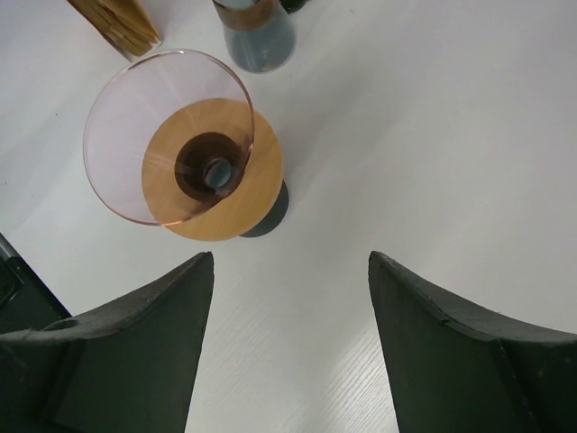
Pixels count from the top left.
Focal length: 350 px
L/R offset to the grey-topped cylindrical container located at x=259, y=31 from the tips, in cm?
Left: 3.5 centimetres
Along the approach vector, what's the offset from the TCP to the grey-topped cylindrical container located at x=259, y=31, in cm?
About 32.1 centimetres
